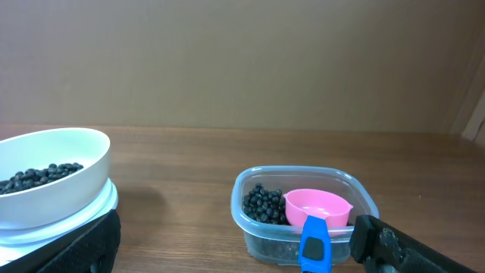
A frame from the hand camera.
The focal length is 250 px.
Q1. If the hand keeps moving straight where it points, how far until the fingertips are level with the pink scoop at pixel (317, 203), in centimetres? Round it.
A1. 18cm forward.

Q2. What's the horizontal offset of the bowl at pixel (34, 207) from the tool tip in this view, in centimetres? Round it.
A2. It comes to 21cm left.

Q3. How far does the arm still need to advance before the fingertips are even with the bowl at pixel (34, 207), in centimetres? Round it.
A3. Around 13cm to go.

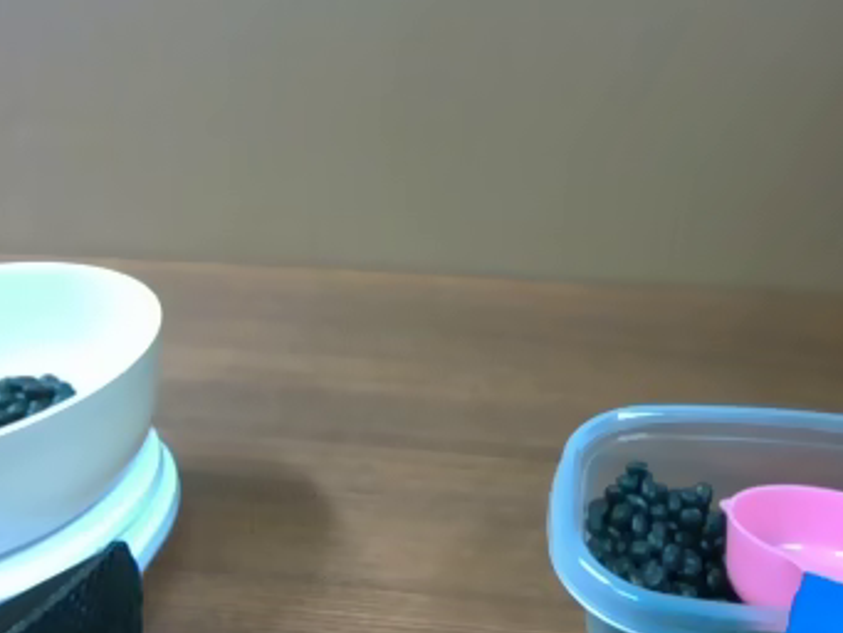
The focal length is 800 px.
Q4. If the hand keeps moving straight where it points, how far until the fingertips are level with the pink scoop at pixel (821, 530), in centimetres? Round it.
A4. 18cm forward.

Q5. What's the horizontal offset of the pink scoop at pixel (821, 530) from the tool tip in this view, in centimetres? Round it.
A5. It comes to 11cm right.

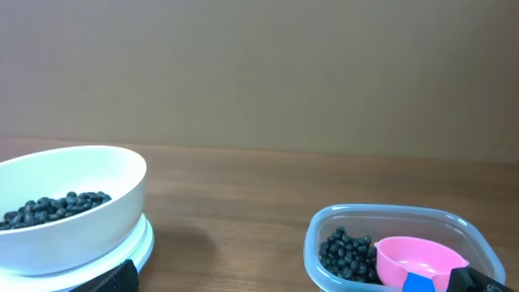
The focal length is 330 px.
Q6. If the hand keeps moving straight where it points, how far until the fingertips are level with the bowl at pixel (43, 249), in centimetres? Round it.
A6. 13cm forward.

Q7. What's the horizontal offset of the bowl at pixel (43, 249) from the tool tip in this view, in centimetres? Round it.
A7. It comes to 20cm left.

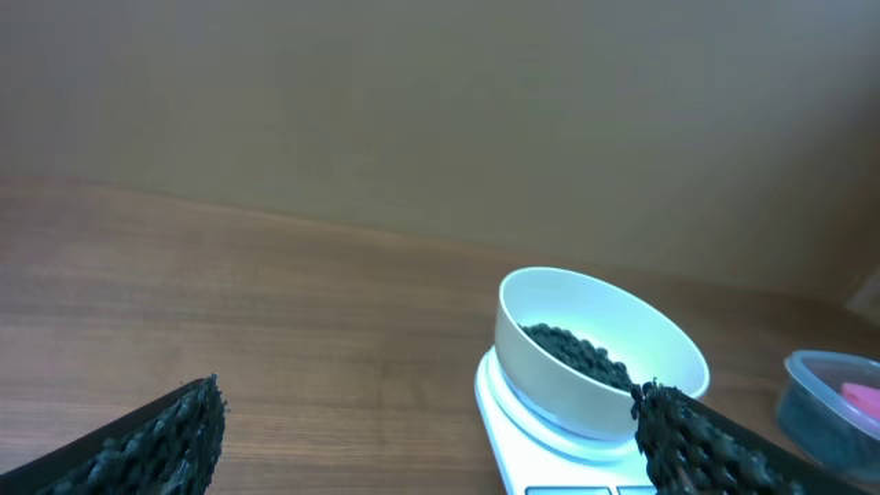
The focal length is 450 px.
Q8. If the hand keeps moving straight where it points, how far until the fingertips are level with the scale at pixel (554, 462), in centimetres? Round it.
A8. 15cm forward.

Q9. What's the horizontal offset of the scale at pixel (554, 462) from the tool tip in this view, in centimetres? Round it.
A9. It comes to 8cm right.

